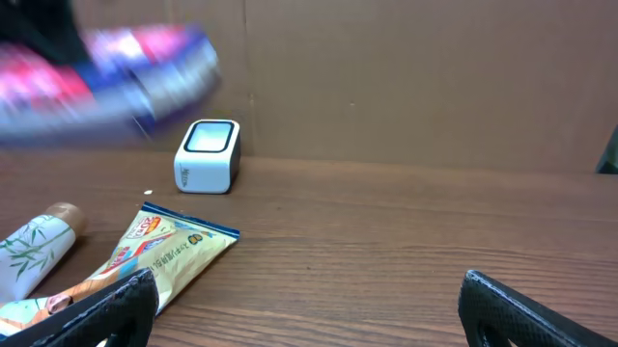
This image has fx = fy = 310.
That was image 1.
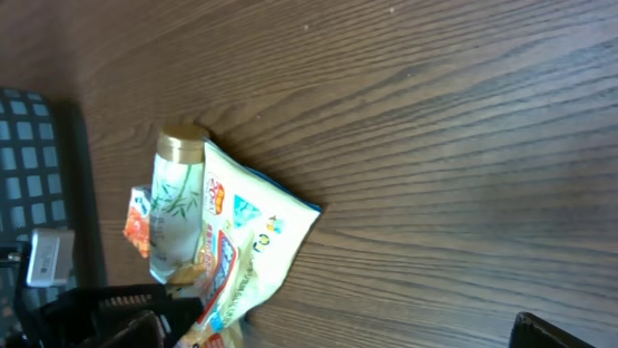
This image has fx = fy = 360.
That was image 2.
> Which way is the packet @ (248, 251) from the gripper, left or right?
Left.
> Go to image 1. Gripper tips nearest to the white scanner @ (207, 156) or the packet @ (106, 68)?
The packet.
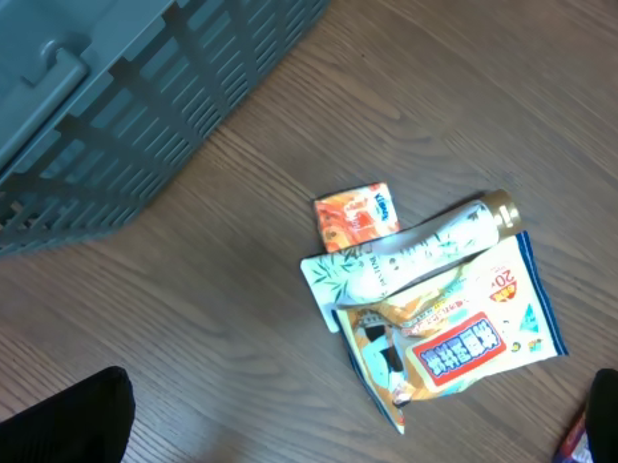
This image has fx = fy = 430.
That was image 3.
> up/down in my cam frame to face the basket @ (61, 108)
Up.
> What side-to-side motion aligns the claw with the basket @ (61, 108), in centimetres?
Left by 13 centimeters.
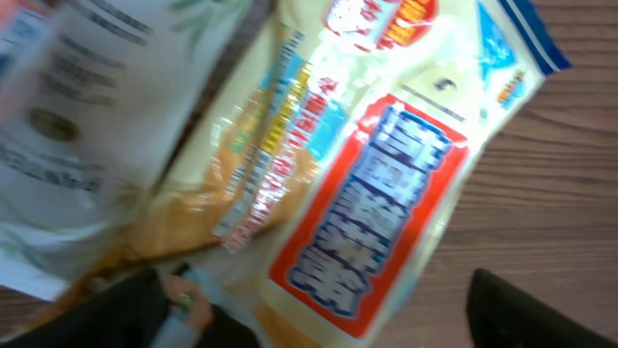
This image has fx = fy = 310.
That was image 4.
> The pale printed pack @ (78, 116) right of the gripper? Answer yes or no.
No.
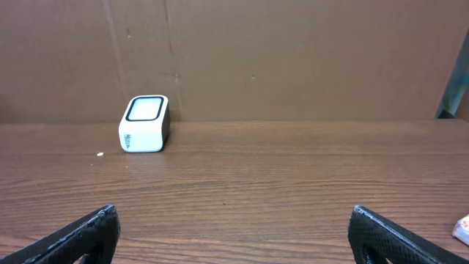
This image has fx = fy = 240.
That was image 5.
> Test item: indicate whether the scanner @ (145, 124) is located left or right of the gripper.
Left.
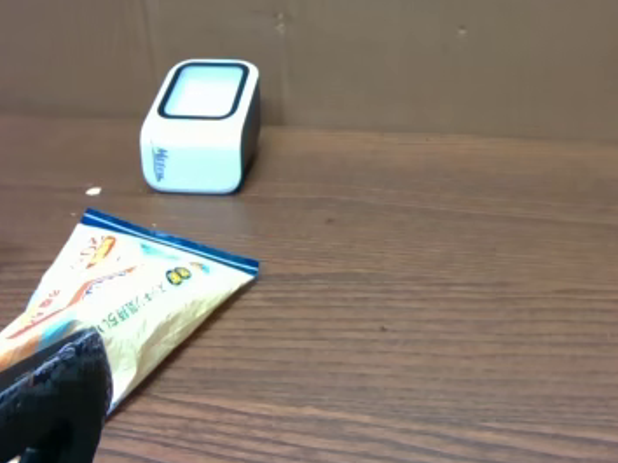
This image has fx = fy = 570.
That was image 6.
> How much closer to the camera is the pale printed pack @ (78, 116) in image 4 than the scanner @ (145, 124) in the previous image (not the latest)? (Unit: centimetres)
40 centimeters.
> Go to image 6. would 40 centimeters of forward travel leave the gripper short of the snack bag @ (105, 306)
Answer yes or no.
No.
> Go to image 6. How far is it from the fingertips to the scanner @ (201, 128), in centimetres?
Approximately 43 centimeters.
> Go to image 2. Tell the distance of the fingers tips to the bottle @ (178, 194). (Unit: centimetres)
Approximately 31 centimeters.
